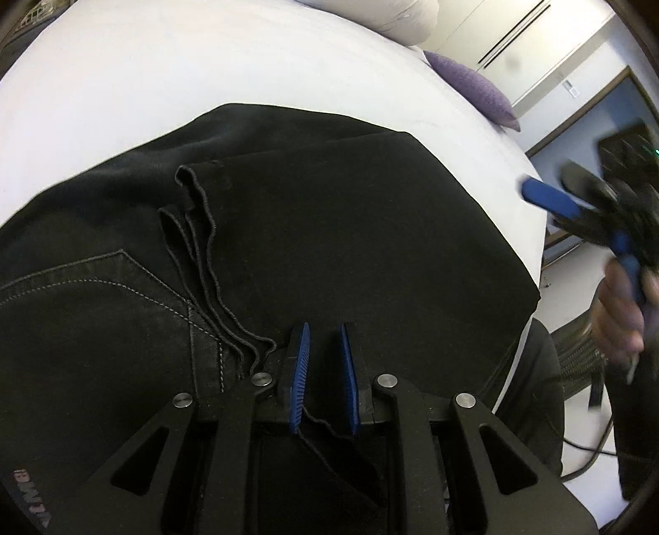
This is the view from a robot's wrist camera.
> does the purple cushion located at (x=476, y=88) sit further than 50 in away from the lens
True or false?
false
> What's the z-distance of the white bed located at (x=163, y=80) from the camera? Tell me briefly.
That's 7.2 in.
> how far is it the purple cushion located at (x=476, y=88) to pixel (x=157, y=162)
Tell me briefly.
I get 42.4 in.
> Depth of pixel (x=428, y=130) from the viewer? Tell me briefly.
Approximately 15.6 in.
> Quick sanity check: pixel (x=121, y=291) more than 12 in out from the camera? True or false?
false
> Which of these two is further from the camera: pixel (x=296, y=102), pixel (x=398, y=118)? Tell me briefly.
Pixel (x=398, y=118) is more distant.
